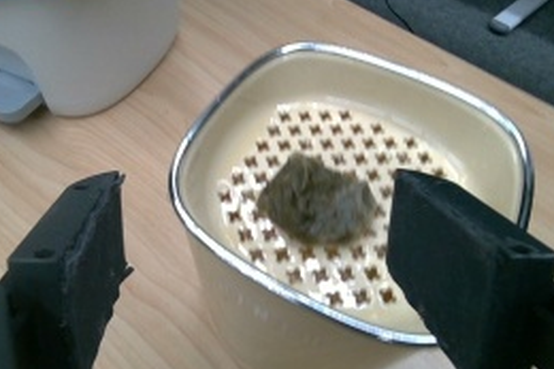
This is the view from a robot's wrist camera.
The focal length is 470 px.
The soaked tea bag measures 4.8 centimetres across.
